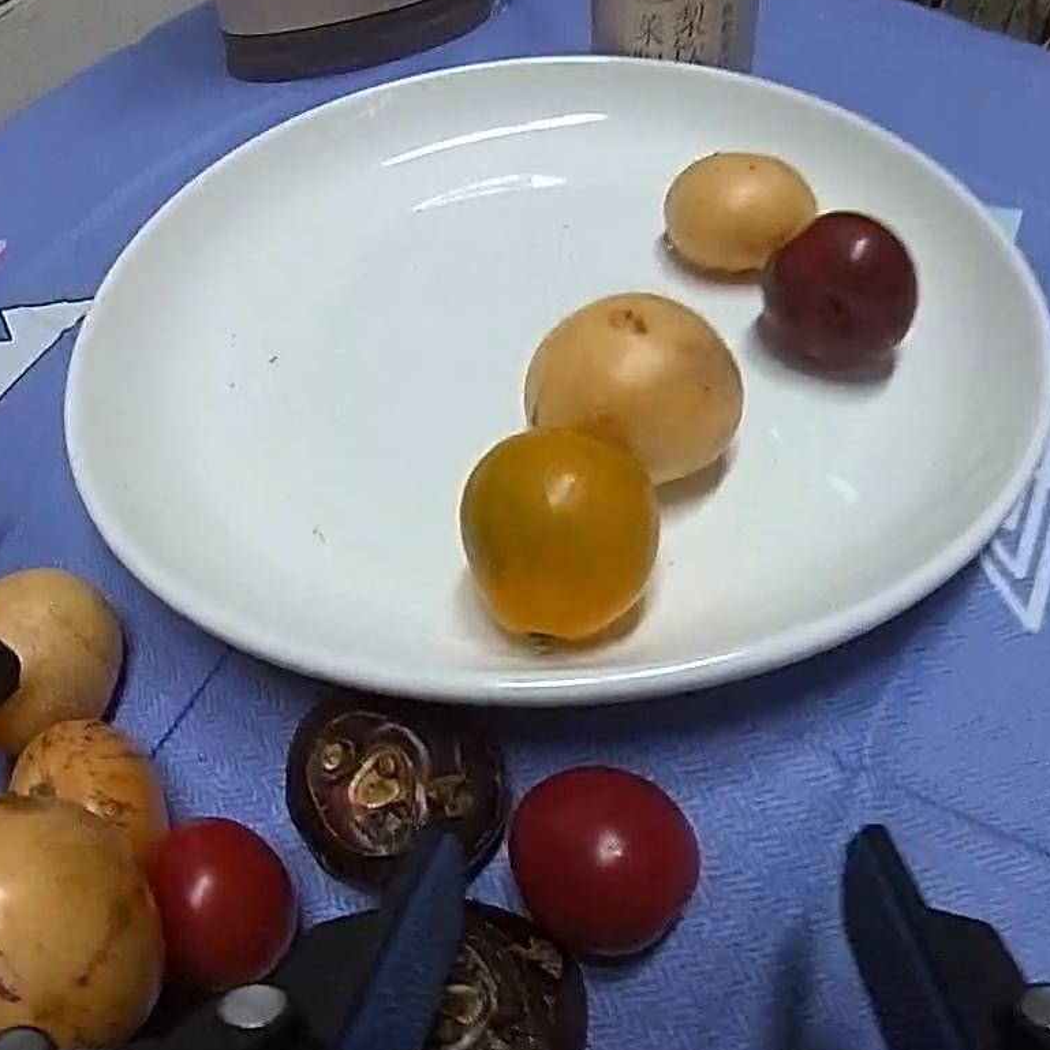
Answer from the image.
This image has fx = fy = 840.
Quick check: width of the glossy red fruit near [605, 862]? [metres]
0.032 m
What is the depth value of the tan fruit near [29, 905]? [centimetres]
8.6 cm
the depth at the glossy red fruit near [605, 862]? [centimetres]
12.8 cm
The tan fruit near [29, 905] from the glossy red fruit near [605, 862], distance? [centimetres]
8.8 cm
